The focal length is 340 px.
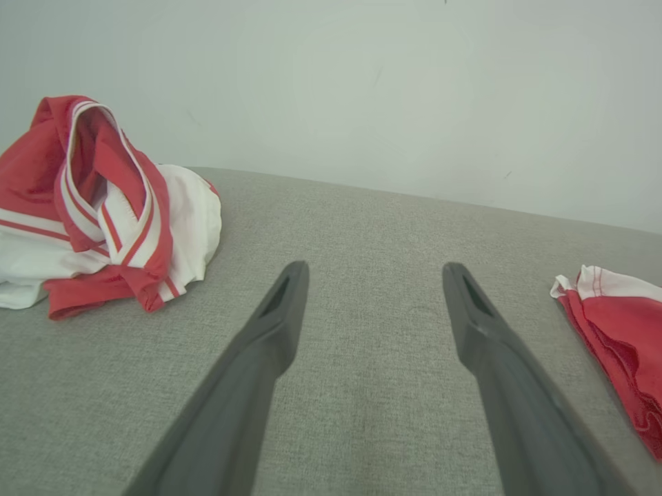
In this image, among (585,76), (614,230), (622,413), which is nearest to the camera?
(622,413)

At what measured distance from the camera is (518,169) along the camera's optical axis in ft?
1.94

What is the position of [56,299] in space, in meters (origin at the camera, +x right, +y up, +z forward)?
(-0.174, -0.033, 0.220)

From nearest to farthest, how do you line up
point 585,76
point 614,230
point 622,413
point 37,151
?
point 622,413 < point 37,151 < point 614,230 < point 585,76

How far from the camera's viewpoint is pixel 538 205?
61.8 centimetres

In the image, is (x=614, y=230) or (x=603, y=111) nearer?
(x=614, y=230)

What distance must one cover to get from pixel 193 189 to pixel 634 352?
35.6cm

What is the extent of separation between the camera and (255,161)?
0.65 meters

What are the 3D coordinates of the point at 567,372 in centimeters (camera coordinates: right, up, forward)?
(16.1, -8.5, 20.6)

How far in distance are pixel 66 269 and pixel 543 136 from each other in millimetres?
675

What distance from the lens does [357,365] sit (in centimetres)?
20.6

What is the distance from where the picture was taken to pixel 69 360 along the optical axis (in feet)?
0.67

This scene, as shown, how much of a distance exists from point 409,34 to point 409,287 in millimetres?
446

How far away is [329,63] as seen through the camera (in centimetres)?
54.9

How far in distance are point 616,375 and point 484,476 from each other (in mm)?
124

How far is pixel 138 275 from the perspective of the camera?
0.723ft

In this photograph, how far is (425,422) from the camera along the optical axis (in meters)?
0.18

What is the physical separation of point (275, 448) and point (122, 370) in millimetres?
104

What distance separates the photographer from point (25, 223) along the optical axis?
231 mm

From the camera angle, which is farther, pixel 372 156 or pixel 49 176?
pixel 372 156

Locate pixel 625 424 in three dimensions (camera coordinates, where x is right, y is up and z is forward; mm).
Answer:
(182, -110, 178)

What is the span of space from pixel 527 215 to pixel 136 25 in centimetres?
66.6

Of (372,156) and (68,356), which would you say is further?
(372,156)
